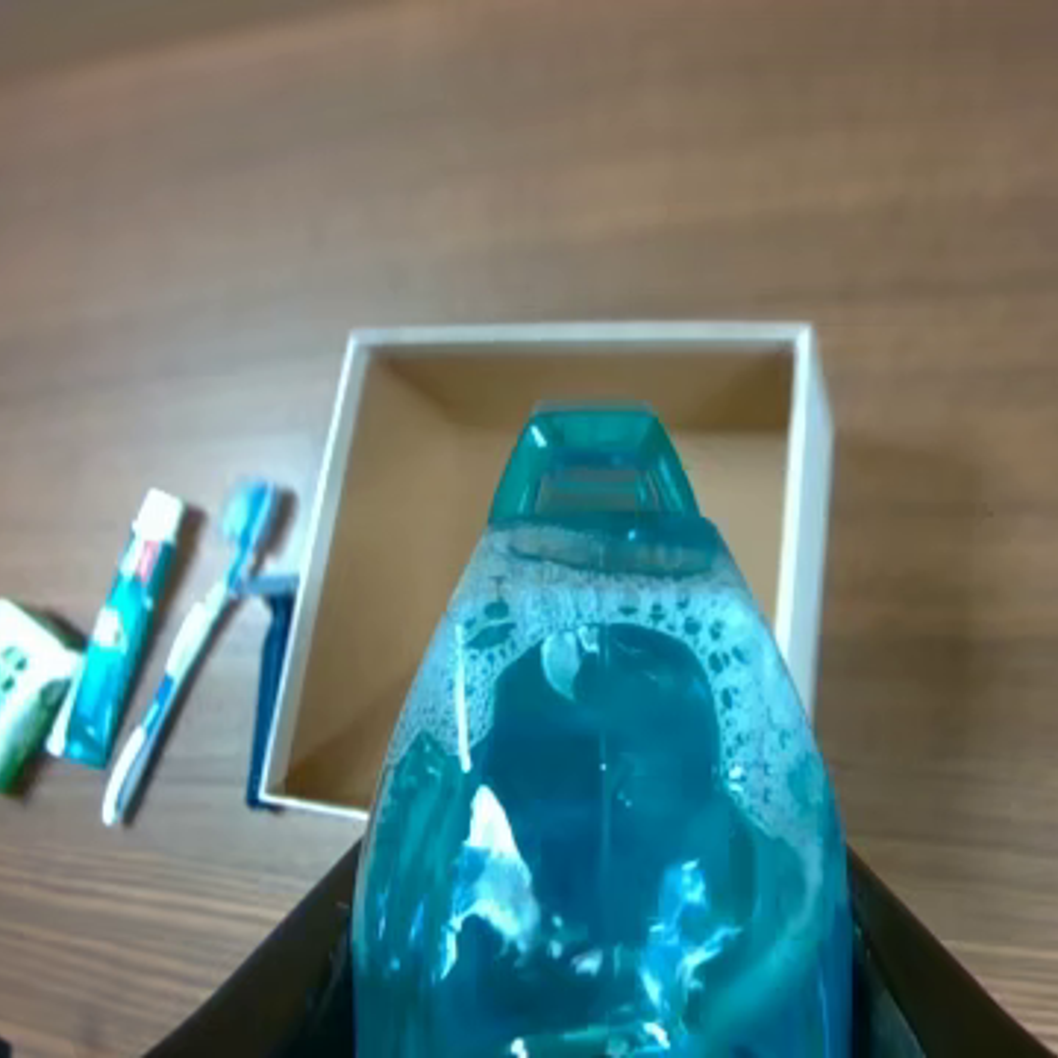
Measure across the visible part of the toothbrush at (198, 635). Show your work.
Actual size ≈ 18.9 cm
Opposite edges: (116, 825), (265, 482)
Size in pixels = √((265 − 116)² + (825 − 482)²) = 374 px
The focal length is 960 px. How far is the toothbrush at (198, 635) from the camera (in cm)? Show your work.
Distance from the camera = focal length × actual size / size in pixels = 960 × 18.9 / 374 = 48.5 cm
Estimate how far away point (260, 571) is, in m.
0.496
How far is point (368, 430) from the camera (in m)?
0.394
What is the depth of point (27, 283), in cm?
60.7
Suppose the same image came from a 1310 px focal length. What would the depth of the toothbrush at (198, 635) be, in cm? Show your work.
Distance from the camera = focal length × actual size / size in pixels = 1310 × 18.9 / 374 = 66.2 cm
